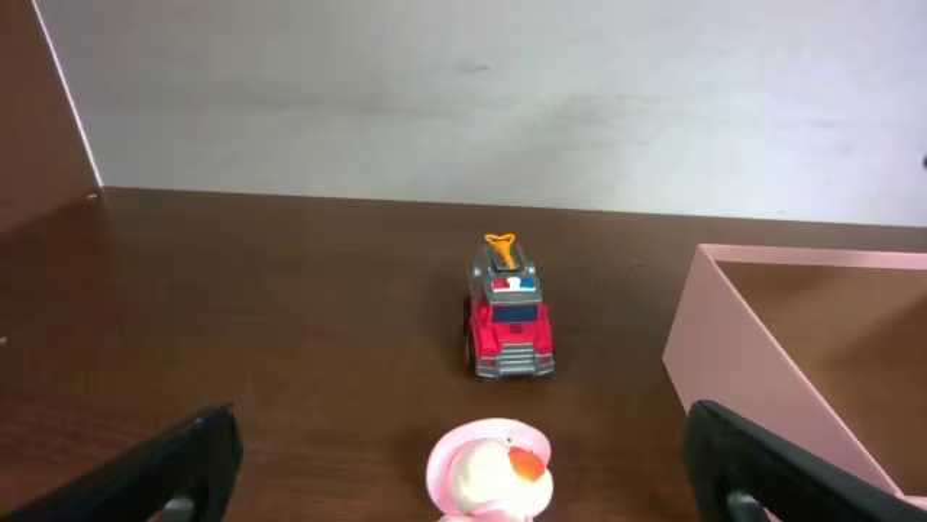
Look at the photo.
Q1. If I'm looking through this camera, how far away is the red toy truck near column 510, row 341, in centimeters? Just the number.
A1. 33.4

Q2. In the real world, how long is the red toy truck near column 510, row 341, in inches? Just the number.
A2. 4.3

